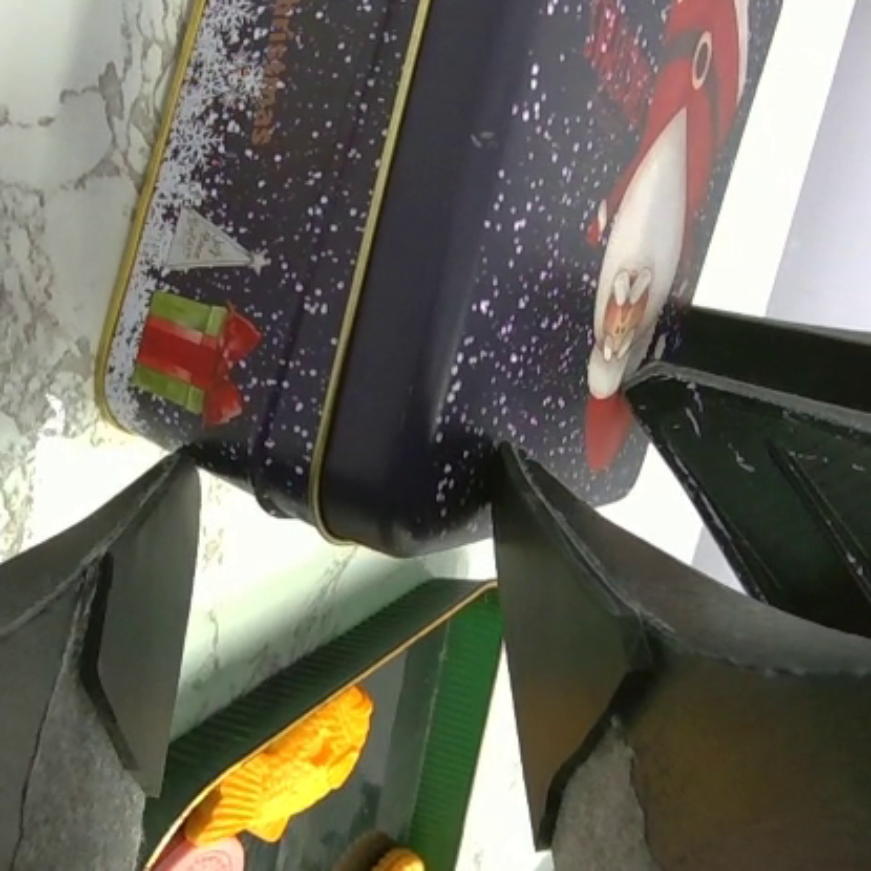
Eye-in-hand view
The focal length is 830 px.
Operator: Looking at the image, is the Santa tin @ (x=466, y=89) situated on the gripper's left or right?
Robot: Right, no doubt.
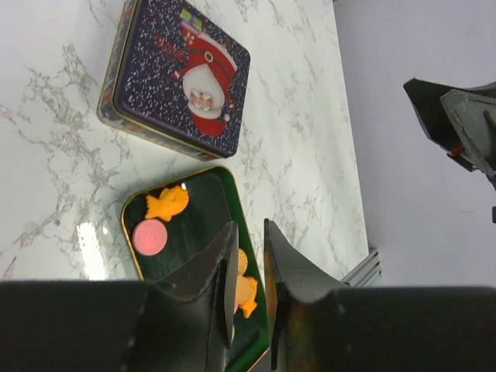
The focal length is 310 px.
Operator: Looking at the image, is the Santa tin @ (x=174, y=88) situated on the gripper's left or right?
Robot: Left, no doubt.
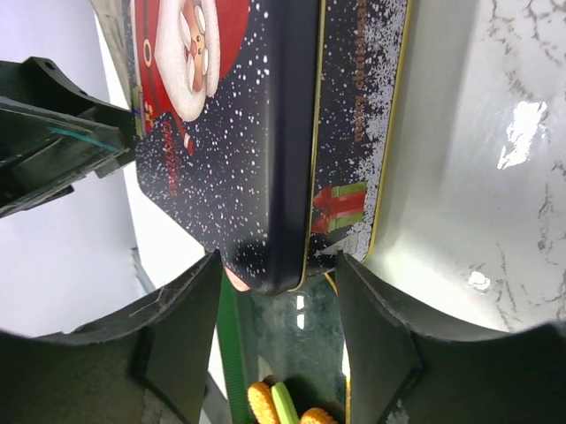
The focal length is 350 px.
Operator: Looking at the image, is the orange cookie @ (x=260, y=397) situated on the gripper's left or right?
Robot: Left, no doubt.
